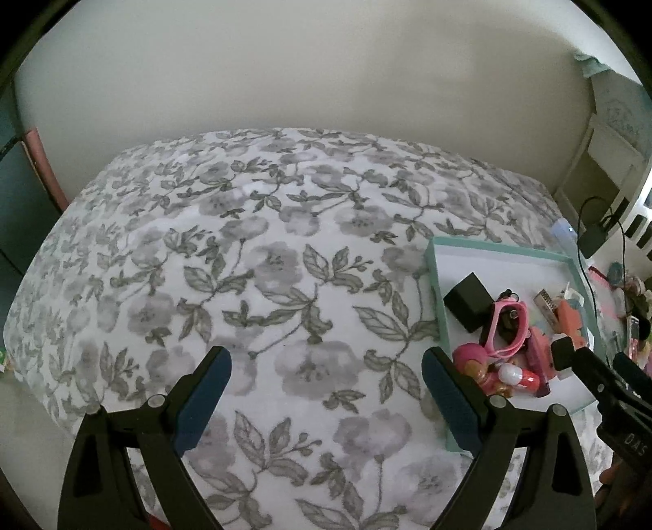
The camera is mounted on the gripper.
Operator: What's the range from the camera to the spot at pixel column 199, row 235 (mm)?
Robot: Somewhere near 302mm.
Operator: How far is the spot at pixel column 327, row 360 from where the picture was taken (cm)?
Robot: The camera is 22.0cm from the spot at pixel column 327, row 360.
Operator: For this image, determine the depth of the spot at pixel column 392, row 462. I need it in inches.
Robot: Looks like 6.6in.
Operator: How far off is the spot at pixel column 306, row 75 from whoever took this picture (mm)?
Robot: Roughly 406mm from the viewpoint.
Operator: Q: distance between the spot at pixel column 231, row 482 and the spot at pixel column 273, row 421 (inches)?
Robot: 2.9in or so.
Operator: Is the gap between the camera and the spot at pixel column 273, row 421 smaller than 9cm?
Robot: no
